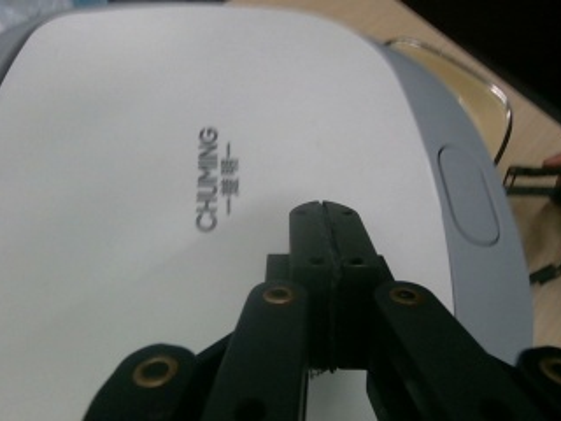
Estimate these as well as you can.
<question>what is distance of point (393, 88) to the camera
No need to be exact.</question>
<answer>16 cm.</answer>
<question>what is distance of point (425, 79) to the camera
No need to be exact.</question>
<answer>17 cm.</answer>
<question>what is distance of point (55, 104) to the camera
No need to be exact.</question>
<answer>11 cm.</answer>
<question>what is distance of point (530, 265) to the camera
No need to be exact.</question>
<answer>42 cm.</answer>
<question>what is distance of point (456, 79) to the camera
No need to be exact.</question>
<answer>36 cm.</answer>
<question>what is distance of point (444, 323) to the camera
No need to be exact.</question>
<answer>6 cm.</answer>
